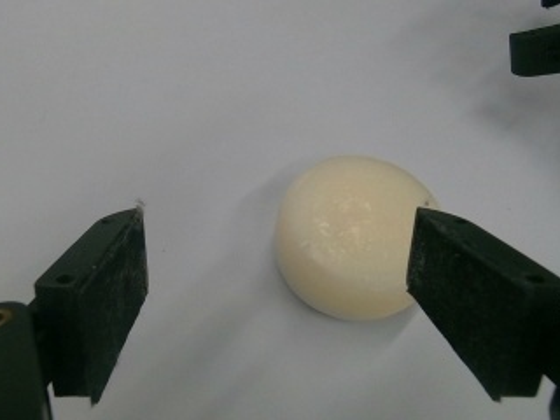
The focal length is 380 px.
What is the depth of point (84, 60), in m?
0.243
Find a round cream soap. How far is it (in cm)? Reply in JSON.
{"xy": [352, 200], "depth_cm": 14.8}
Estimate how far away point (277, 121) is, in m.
0.219
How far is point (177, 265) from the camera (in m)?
0.169
